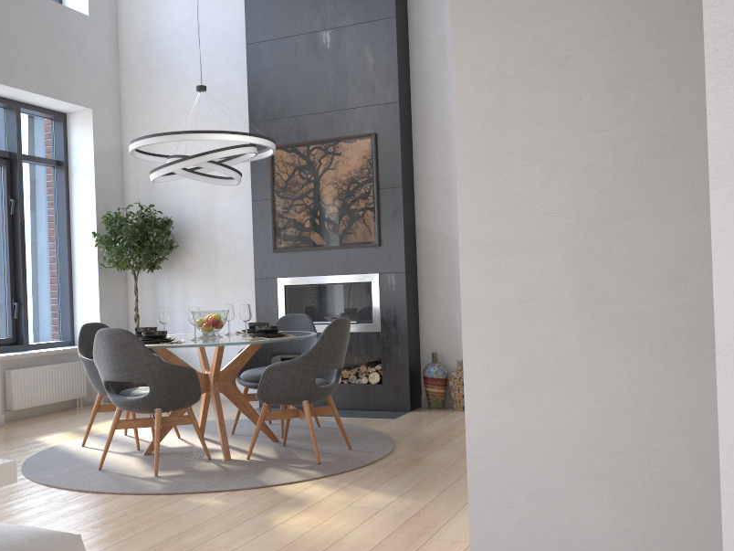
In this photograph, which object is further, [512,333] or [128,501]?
[128,501]

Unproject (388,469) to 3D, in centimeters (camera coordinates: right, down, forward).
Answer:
(13, 114, 477)

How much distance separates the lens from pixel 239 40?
8006 millimetres

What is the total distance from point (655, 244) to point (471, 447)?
2.30 feet

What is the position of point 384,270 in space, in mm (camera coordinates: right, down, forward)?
(153, -47, 7068)

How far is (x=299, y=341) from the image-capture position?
20.9 feet

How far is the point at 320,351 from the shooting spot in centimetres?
496

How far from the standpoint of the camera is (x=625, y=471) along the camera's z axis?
2.03m

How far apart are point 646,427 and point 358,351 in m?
5.22

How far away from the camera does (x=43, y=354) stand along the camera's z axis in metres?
7.46

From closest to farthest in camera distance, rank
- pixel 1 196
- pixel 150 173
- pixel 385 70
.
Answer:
pixel 150 173 → pixel 385 70 → pixel 1 196

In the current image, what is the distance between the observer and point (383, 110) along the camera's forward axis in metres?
7.08

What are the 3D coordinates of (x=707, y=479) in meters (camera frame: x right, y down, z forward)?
(0.81, 0.48, 1.96)

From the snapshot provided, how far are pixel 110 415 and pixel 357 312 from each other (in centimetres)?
246

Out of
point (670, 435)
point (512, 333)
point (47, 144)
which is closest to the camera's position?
point (670, 435)

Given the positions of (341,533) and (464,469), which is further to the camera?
(464,469)

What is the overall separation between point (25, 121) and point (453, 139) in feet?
13.8

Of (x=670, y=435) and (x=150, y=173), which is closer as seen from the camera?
(x=670, y=435)

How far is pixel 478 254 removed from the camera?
7.11ft

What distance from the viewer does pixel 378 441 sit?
18.4ft

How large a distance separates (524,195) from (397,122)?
5031 millimetres

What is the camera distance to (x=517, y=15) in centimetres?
213

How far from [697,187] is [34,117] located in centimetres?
746
